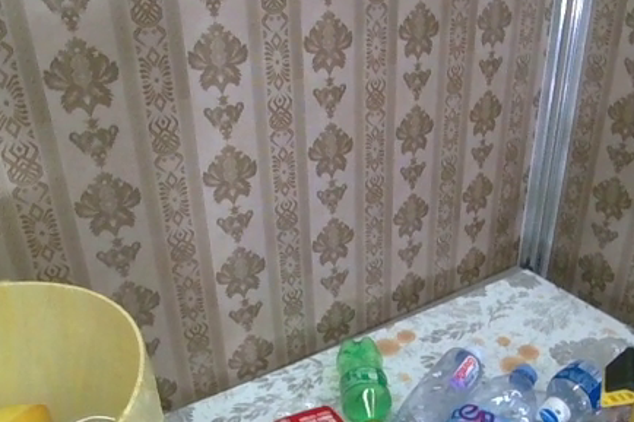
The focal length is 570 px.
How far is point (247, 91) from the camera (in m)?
0.646
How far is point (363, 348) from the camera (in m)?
0.757
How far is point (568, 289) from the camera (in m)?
1.027
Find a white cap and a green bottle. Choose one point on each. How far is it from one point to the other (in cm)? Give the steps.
White cap: at (552, 413), depth ≈ 65.8 cm
Green bottle: at (365, 399), depth ≈ 67.4 cm
Offset across the image ≈ 21.7 cm
Depth offset = 67.4 - 65.8 = 1.6 cm
Distance = √(offset across the image² + depth offset²) = √(21.7² + 1.6²) = 21.8 cm
